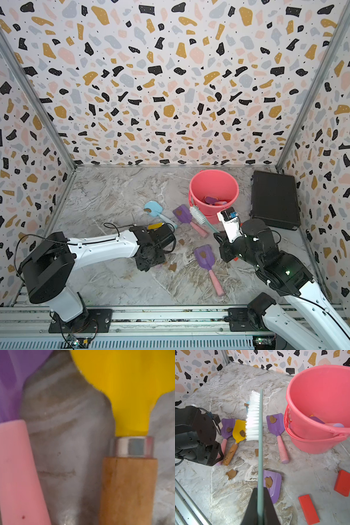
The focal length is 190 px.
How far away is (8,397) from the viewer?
0.245ft

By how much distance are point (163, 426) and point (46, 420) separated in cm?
5.7

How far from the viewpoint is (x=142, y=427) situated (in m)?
0.093

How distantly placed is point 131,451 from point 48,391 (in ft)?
0.140

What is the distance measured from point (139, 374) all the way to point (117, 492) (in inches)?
1.86

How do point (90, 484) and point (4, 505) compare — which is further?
point (90, 484)

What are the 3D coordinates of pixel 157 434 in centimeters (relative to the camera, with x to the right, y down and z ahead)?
(3.2, 0.0, 11.0)

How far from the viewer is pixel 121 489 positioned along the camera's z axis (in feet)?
0.277

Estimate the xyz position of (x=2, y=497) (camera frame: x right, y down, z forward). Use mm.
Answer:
(-33, 22, 69)

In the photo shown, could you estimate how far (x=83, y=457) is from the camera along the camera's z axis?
99 mm

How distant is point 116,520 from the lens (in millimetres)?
84

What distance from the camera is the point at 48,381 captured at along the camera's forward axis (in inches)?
3.53

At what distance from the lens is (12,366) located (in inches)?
3.04

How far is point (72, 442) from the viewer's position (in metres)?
0.096

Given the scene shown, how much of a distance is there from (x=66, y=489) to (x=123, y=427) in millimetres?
37

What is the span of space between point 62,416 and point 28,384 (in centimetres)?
2.0

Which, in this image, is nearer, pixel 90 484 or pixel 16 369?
pixel 16 369

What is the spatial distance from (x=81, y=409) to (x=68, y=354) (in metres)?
0.022

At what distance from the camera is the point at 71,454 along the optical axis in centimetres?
9.7

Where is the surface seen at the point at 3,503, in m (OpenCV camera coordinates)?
(-0.033, 0.024, 0.068)

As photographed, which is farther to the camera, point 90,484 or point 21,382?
point 90,484
